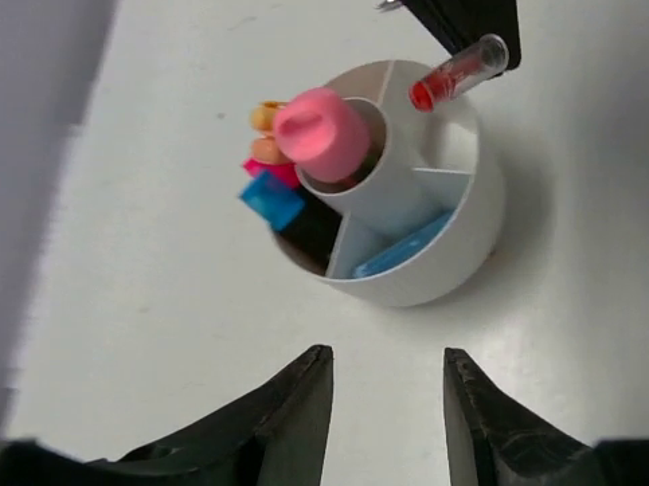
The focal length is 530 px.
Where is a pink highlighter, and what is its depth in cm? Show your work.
Pixel: (317, 128)
Opposite edges: (289, 102), (364, 177)
Span in pixels = √((364 − 289)² + (177 − 102)²) = 106 px
True span ≈ 5.8 cm
Distance = focal length × true span ÷ span in pixels = 530 × 5.8 ÷ 106 = 29.0 cm
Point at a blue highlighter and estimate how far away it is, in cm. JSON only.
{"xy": [383, 258], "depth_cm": 32.0}
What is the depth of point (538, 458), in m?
0.073
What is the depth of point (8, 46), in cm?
58.3
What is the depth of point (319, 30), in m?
0.501
